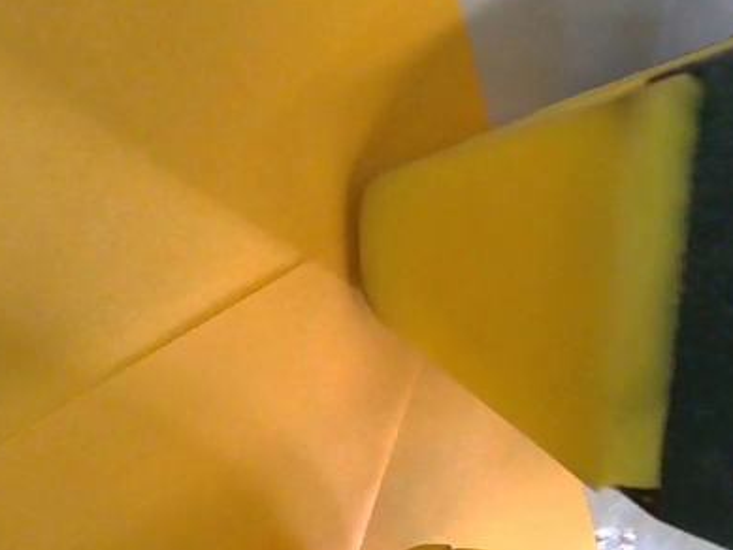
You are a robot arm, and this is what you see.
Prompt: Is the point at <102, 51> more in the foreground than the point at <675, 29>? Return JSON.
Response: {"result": true}

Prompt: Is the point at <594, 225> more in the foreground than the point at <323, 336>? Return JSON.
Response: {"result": true}

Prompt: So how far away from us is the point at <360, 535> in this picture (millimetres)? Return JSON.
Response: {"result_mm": 92}

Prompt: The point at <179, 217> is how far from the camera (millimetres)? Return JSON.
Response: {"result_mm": 73}

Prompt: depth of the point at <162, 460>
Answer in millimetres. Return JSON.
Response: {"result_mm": 76}

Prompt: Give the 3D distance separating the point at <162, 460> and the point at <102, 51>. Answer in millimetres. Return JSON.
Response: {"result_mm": 39}

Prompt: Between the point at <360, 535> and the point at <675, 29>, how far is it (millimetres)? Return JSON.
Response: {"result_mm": 88}

